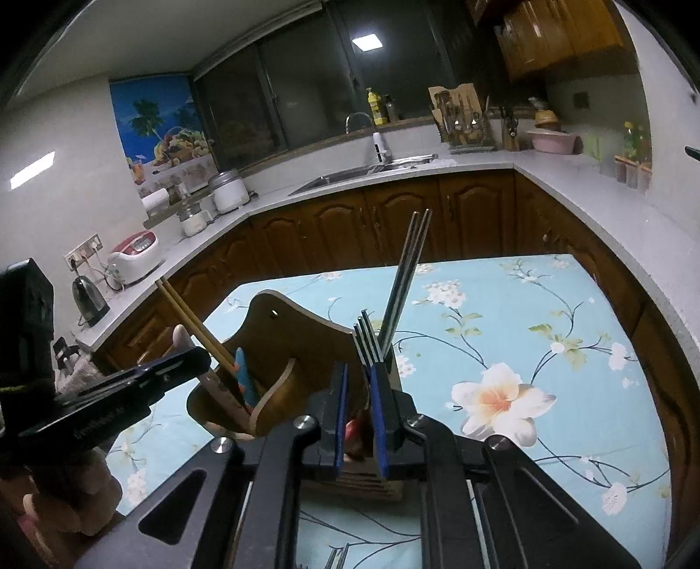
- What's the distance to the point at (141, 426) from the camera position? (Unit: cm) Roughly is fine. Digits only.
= 32
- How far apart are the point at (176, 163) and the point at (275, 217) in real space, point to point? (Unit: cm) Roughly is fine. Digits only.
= 111
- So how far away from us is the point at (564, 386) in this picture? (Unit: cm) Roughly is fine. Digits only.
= 22
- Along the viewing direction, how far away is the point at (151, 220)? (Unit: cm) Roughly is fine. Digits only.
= 129
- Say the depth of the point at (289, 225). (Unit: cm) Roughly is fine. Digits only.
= 141
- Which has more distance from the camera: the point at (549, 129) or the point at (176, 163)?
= point at (176, 163)
